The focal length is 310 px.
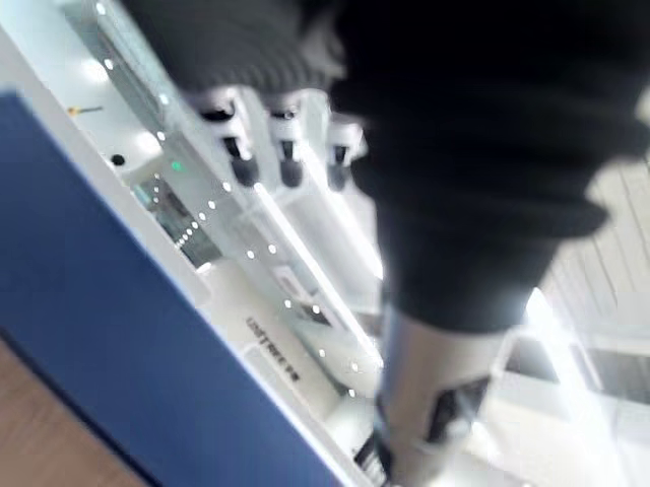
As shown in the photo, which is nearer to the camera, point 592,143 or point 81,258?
point 592,143

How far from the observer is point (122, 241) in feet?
0.239

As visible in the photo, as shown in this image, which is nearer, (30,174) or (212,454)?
(30,174)

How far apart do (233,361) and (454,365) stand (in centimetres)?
4.9

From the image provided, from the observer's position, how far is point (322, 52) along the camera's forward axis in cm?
5.1

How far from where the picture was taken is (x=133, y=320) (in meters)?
0.074

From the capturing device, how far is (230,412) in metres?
0.078

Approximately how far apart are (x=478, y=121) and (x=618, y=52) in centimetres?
1.8

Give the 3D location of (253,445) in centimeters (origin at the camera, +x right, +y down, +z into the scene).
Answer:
(-2.3, 5.8, 9.2)

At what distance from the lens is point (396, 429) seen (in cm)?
7.5

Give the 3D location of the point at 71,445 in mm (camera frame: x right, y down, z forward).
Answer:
(-55, 41, 65)

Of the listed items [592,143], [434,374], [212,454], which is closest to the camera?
[592,143]

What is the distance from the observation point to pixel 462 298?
0.182ft

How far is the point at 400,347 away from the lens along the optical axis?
0.064m

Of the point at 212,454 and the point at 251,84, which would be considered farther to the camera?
the point at 212,454

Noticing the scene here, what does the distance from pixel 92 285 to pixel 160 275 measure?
0.014 m

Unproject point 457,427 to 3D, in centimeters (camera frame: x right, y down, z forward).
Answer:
(3.0, 4.1, 7.2)

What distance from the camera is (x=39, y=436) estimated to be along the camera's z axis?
0.066 m

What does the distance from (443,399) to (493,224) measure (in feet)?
0.133

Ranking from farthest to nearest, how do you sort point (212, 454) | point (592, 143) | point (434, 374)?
1. point (212, 454)
2. point (434, 374)
3. point (592, 143)

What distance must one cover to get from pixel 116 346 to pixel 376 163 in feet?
0.231

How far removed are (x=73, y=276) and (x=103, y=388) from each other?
27 millimetres

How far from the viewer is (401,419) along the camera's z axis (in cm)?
7.3
